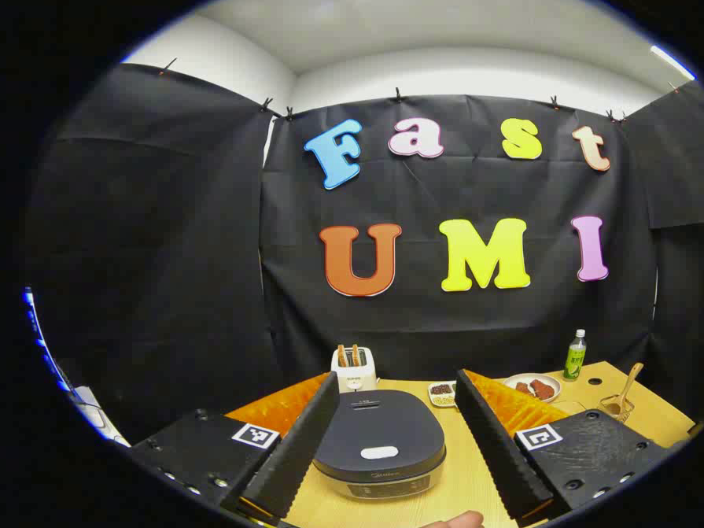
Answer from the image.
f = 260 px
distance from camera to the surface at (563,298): 68.1 centimetres
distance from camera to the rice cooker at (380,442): 27.2 centimetres
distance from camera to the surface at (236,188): 89.6 centimetres
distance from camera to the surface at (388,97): 91.4 centimetres
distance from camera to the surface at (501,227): 79.2 centimetres
